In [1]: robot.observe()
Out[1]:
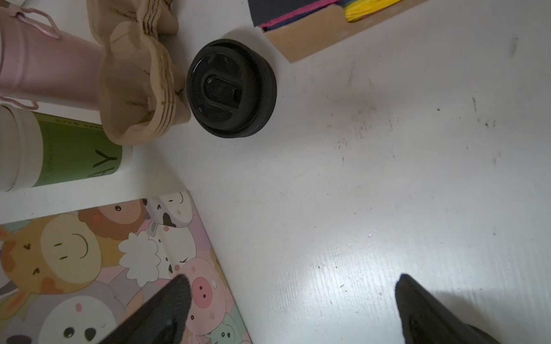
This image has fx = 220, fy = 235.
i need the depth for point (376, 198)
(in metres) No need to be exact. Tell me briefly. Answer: Approximately 0.19m.
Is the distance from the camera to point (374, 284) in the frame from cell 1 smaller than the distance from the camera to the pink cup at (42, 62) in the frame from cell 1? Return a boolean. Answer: True
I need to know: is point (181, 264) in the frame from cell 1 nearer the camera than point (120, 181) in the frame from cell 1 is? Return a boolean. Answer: True
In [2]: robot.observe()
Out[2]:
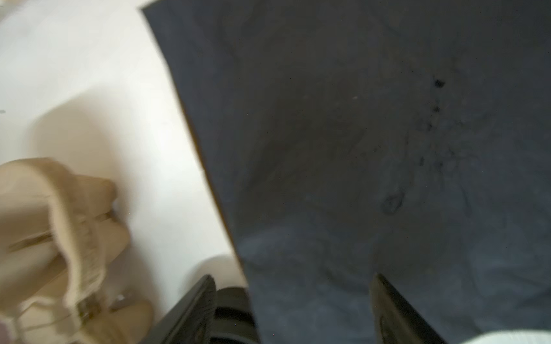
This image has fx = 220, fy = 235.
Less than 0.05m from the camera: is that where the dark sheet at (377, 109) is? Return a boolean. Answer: False
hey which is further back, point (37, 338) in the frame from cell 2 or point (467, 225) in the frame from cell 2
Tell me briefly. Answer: That would be point (37, 338) in the frame from cell 2.
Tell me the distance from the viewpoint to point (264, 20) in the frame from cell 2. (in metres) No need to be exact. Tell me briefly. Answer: Estimated at 0.10m.
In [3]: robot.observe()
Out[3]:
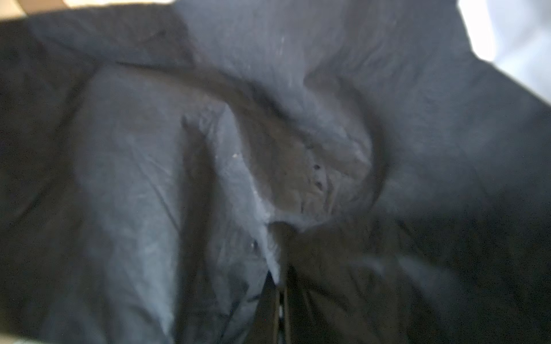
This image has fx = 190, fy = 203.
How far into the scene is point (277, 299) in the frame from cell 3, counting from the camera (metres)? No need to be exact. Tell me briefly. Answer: It's 0.07m away.
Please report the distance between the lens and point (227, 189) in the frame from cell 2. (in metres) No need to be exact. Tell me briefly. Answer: The depth is 0.11m.
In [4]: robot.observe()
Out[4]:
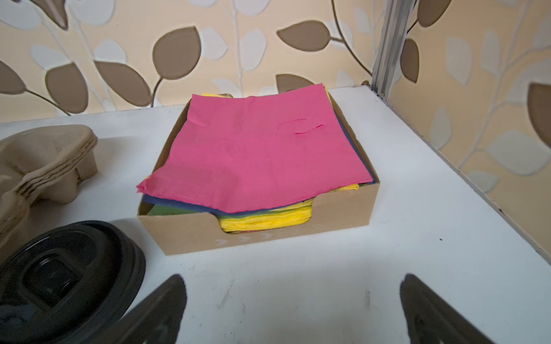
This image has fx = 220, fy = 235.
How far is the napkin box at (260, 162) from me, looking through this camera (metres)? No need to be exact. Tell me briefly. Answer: Looks like 0.22m.
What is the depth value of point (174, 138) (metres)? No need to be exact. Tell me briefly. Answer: It's 0.26m away.
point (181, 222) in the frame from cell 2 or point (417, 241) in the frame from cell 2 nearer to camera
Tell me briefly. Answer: Point (417, 241) in the frame from cell 2 sits closer.
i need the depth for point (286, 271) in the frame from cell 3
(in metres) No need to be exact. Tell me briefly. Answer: About 0.09m.
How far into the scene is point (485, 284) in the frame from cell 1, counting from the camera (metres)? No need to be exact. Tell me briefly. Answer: Around 0.16m.
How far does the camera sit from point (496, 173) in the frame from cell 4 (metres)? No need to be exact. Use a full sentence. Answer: The camera is 0.27m from point (496, 173) in the frame from cell 4.
